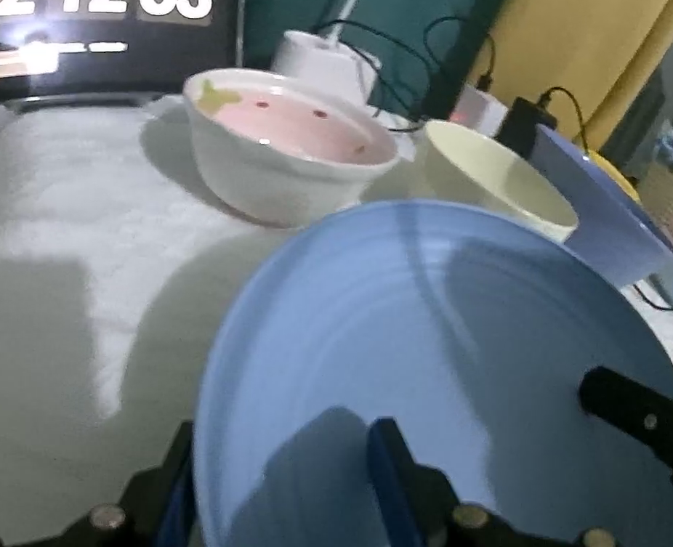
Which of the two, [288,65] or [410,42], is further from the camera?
[410,42]

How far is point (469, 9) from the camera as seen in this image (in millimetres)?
422

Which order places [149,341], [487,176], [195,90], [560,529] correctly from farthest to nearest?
[487,176], [195,90], [149,341], [560,529]

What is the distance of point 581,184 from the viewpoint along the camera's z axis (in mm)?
279

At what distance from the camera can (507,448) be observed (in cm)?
14.2

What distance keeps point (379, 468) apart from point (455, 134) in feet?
0.86

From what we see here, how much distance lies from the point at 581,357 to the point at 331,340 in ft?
0.37

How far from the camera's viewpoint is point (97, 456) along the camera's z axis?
116 mm

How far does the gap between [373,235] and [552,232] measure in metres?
0.13

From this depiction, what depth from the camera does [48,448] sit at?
11.0 centimetres

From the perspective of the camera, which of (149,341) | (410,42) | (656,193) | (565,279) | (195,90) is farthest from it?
(656,193)

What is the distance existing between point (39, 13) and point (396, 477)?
1.083ft

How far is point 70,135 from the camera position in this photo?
0.24m

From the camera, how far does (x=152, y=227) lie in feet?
0.67

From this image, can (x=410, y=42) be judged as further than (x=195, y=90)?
Yes

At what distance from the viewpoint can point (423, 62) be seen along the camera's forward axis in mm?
436

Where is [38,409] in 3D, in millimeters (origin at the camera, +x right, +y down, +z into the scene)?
(-97, 43, 118)

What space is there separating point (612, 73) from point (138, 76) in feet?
1.69

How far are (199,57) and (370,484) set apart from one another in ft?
1.02

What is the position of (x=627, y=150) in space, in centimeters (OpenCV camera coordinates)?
(87.8, -38.7, 109.9)

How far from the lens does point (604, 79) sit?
0.44m

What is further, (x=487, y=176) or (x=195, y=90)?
(x=487, y=176)

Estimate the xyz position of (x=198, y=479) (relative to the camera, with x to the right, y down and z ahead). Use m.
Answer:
(-0.028, 0.043, 0.084)
